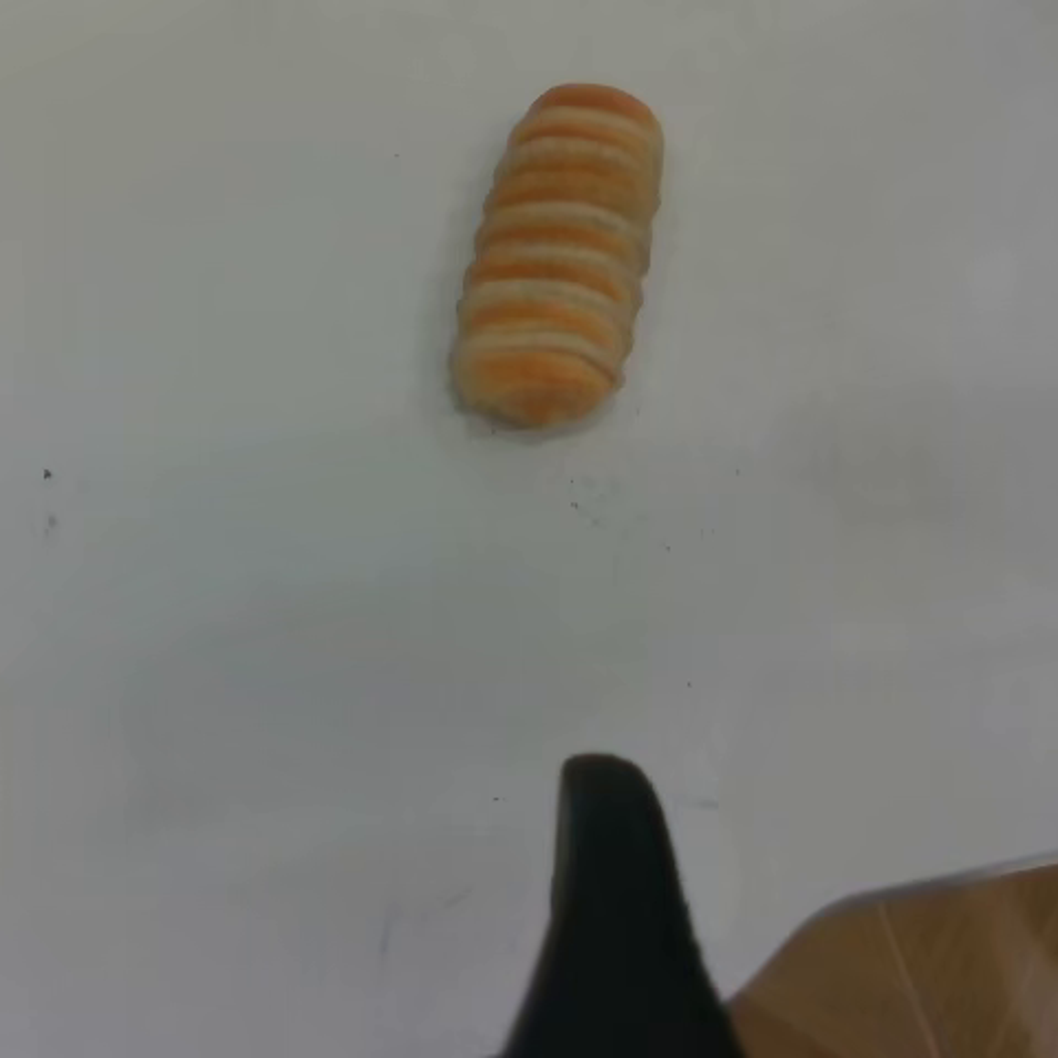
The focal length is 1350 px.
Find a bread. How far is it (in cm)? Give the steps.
Pixel: (558, 254)
Endpoints: (474, 238), (644, 276)
Size in the image = √((644 − 474)² + (276 − 238)²) = 174 px
Physical size ≈ 6.4 cm
Depth = focal length × physical size / size in the image = 1350 × 6.4 / 174 = 49.7 cm
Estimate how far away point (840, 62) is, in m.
0.567
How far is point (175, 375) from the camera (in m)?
0.514
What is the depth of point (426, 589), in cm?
46.8
